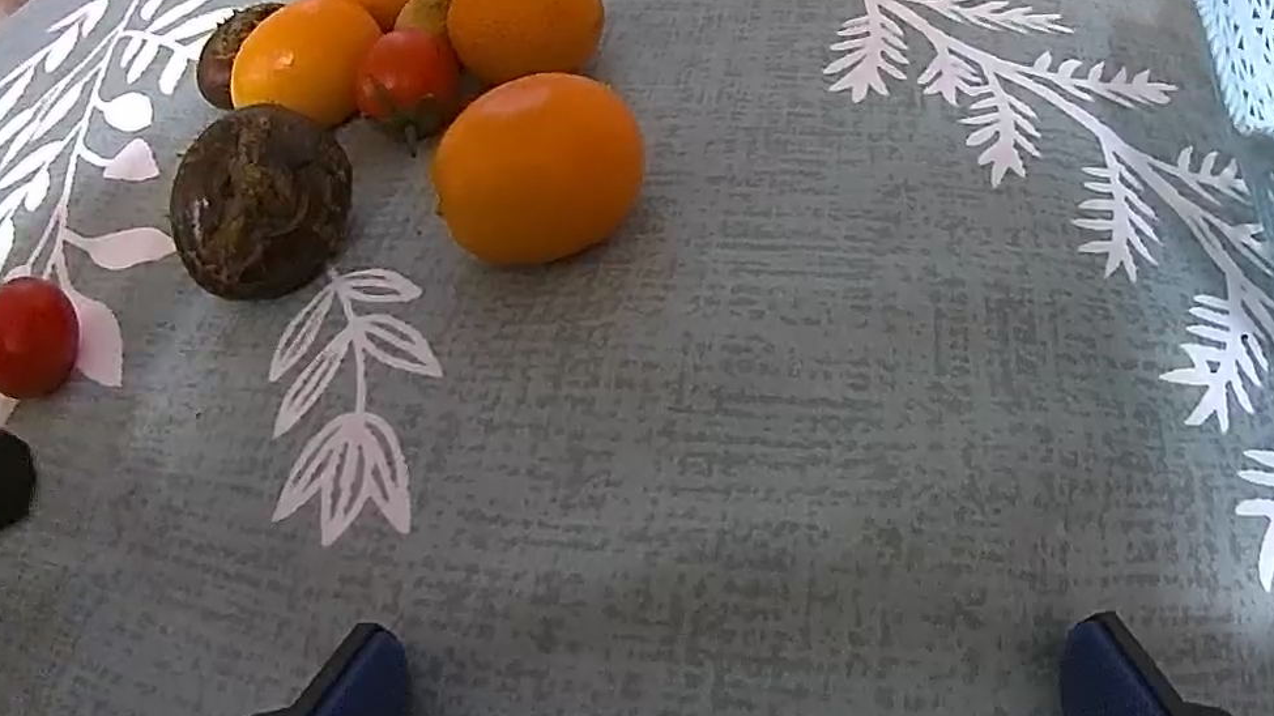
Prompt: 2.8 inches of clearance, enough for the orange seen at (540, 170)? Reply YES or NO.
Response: YES

